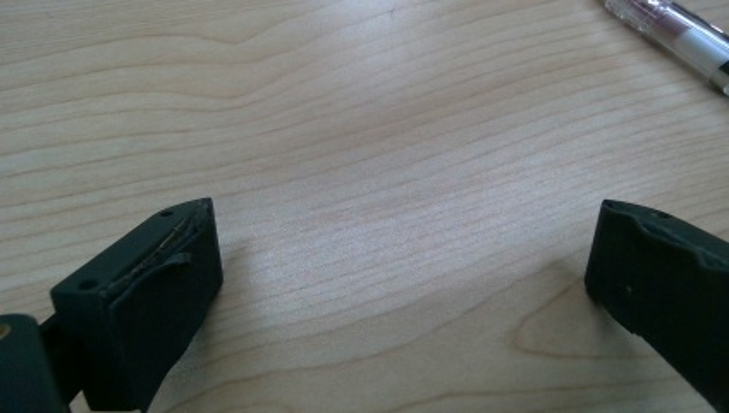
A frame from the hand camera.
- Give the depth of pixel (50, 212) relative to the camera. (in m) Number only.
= 0.105
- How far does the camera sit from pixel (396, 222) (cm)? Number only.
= 10.3
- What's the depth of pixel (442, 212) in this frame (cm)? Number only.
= 10.4
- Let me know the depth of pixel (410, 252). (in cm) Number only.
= 9.9
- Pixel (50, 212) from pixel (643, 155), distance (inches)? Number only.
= 6.8
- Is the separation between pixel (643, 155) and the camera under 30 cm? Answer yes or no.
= yes
